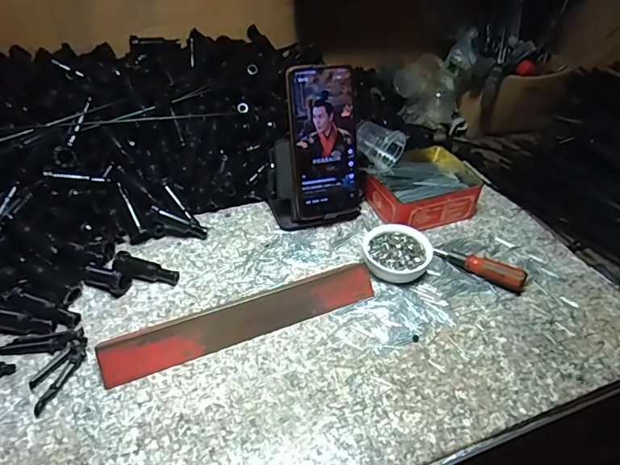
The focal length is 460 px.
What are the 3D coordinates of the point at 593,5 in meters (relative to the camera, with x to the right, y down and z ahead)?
(0.487, -0.390, 0.790)

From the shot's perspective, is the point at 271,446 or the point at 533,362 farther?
the point at 533,362

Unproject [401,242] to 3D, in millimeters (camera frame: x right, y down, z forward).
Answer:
(103, 11, 516)

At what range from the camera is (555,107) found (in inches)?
26.33

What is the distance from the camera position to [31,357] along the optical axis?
1.337 ft

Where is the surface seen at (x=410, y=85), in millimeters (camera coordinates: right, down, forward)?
(171, -251, 785)

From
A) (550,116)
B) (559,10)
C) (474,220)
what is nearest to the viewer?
(474,220)

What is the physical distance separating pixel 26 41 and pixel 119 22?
0.397 feet

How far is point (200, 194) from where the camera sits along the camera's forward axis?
1.857 feet

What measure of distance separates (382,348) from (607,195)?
1.224ft

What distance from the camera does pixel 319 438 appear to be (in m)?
0.362

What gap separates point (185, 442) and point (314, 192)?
0.292 meters

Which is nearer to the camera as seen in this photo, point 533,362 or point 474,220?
point 533,362

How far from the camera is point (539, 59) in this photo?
793 mm

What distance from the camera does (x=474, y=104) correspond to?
76.8 cm

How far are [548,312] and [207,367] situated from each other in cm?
34.2

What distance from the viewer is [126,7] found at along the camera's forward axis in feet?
2.017

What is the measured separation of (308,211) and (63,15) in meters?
0.418

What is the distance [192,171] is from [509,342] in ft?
1.301

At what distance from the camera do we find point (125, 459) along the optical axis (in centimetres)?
34.5

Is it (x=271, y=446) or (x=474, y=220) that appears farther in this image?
(x=474, y=220)

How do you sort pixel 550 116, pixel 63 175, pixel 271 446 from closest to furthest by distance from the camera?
pixel 271 446
pixel 63 175
pixel 550 116

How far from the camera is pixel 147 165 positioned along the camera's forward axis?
0.551 m
